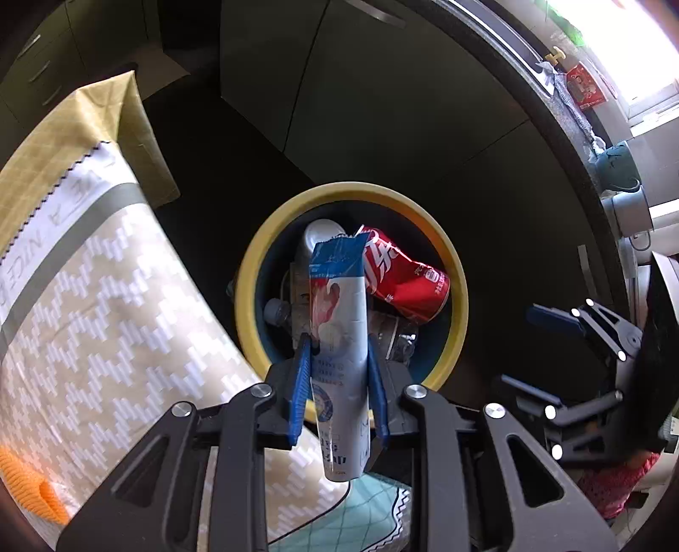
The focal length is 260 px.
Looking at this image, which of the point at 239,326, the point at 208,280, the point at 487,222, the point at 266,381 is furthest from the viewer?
the point at 208,280

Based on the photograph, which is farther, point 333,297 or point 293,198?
point 293,198

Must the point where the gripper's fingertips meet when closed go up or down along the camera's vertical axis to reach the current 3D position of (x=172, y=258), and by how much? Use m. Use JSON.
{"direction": "up", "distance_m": 0.049}

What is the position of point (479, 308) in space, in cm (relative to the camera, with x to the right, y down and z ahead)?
(43.0, 9.0, 70.1)

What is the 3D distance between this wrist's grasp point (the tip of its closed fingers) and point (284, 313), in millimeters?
193

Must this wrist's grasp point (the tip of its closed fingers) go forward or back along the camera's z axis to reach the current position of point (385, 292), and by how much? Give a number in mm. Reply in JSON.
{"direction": "forward", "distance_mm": 105}

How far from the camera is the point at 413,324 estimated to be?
0.864ft

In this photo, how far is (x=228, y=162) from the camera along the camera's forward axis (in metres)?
0.803

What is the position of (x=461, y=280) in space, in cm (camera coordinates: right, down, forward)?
(13.5, 0.2, 26.1)

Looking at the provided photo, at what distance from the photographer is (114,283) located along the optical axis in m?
0.126

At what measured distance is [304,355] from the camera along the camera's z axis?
0.105 m

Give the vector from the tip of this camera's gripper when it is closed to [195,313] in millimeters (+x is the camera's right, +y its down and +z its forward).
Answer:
(-92, -12, 21)

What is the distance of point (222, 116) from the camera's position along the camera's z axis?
2.670 feet

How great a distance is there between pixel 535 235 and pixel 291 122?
69.6cm

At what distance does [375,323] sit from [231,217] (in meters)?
0.689

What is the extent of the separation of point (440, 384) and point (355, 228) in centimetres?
19.0

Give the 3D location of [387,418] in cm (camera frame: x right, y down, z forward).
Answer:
(1.5, 4.3, 7.1)

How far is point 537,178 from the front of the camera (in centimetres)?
30.9

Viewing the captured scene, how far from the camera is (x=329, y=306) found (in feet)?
0.340

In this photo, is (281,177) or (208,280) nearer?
(208,280)

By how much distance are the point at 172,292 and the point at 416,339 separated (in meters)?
0.231

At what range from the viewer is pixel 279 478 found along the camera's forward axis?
14.0 cm

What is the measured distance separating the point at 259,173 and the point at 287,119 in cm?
22.9

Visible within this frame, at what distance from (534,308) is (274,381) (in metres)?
0.207

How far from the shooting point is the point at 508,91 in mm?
239

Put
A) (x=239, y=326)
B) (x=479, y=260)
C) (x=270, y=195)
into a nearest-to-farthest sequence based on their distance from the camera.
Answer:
(x=239, y=326) → (x=479, y=260) → (x=270, y=195)

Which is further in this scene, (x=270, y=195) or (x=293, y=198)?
(x=270, y=195)
